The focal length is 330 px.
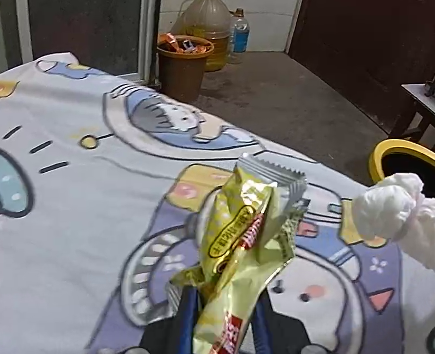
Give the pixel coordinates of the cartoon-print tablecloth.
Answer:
(22, 257)

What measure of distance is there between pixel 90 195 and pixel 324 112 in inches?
63.28

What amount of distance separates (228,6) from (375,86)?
101.4 centimetres

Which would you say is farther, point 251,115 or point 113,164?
point 251,115

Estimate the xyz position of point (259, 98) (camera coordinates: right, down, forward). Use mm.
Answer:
(217, -422, 1685)

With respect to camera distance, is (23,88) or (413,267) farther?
(23,88)

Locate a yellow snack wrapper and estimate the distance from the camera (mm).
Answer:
(249, 235), 117 mm

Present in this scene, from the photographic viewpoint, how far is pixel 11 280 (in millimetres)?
230

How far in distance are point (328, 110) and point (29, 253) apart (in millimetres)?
1718

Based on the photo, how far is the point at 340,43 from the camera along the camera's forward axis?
1825mm

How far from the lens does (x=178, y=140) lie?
15.64 inches

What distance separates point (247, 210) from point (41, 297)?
0.204 metres

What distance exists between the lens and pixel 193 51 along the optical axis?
4.547 feet

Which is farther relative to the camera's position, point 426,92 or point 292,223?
point 426,92

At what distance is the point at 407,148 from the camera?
61.1cm

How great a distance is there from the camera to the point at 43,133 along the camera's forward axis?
37.7 centimetres

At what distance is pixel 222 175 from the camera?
365mm

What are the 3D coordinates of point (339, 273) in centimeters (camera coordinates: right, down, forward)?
(11.9, 9.2, 29.0)

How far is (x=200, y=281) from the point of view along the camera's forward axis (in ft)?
0.371
